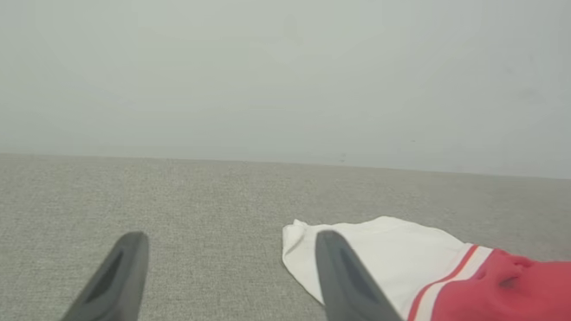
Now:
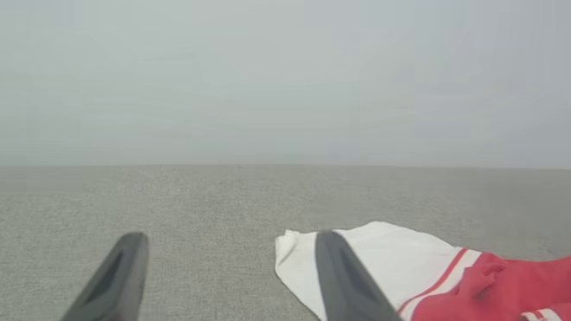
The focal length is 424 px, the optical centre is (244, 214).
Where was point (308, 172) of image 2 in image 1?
[314, 169]
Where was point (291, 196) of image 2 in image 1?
[298, 191]
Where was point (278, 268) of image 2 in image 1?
[285, 258]
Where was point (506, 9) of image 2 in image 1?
[516, 17]
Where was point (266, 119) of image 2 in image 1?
[273, 120]
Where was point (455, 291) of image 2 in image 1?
[469, 282]
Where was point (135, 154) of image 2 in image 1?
[139, 150]
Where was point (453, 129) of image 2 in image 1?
[461, 136]
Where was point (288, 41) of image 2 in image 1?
[297, 41]
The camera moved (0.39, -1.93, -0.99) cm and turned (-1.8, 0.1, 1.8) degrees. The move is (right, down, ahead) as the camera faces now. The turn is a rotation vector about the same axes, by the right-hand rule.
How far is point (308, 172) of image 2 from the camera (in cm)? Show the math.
In image 1: (314, 169)
Lens distortion: small
Corrected for the turn = (314, 169) rotated by (1.8, -0.1, -1.8) degrees = (312, 153)
Parallax in y = 153 − 172 = -19 px
Pixels from centre = 153 − 214 = -61 px
Depth = (focal length × move down − pixels from centre × move ahead) ÷ parallax = (424 × (-1.93) − (-61) × (-0.99)) ÷ (-19) = (-818.32 − 60.39) ÷ (-19) = -878.71 ÷ (-19) = 46.2 cm
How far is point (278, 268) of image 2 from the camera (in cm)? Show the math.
In image 1: (285, 258)
Lens distortion: small
Corrected for the turn = (285, 258) rotated by (1.8, -0.1, -1.8) degrees = (285, 243)
Parallax in y = 243 − 268 = -25 px
Pixels from centre = 243 − 214 = 29 px
Depth = (focal length × move down − pixels from centre × move ahead) ÷ parallax = (424 × (-1.93) − 29 × (-0.99)) ÷ (-25) = (-818.32 − (-28.71)) ÷ (-25) = -789.61 ÷ (-25) = 31.6 cm
